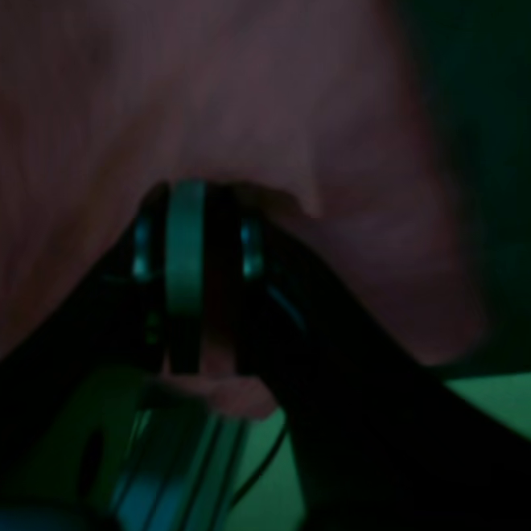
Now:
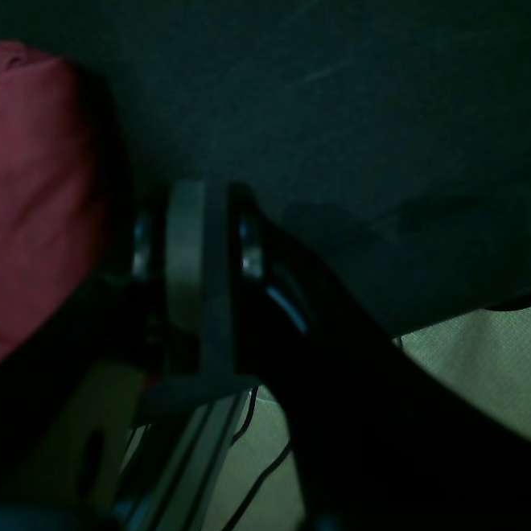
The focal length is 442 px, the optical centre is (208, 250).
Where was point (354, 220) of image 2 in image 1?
out of view
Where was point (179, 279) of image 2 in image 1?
on the gripper
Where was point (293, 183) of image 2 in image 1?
out of view
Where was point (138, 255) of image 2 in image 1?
on the gripper
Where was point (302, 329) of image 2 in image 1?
on the gripper
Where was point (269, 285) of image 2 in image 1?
on the gripper
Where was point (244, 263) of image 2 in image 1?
on the gripper
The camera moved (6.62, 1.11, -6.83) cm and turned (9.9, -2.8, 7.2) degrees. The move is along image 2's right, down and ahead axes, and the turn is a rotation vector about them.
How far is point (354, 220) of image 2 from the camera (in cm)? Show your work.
In image 1: out of view, so can't triangulate
Depth ≈ 20.2 cm
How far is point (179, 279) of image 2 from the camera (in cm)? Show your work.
In image 1: it moves with the camera, so can't triangulate
Depth ≈ 8.4 cm
